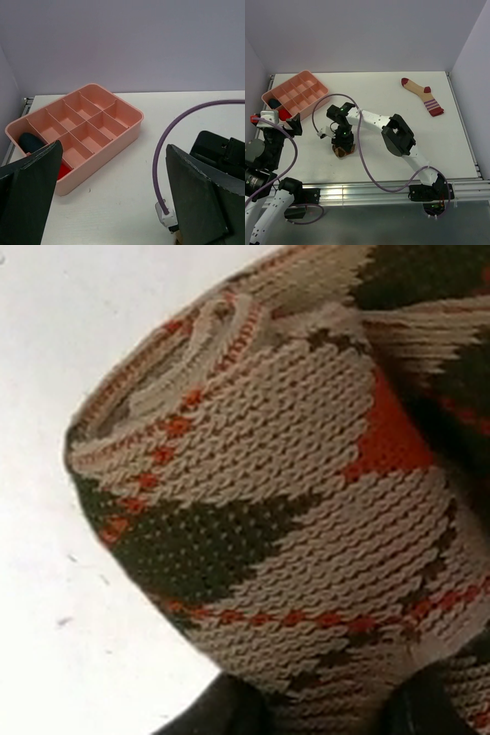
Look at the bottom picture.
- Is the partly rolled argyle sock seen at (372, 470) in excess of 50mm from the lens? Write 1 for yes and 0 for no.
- 1
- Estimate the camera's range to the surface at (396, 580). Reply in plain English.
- About 104mm.
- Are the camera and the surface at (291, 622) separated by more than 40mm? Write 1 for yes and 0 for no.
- 1
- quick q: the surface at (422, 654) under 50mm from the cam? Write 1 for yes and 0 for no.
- 0
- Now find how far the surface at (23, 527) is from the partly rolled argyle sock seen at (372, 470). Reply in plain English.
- About 111mm.
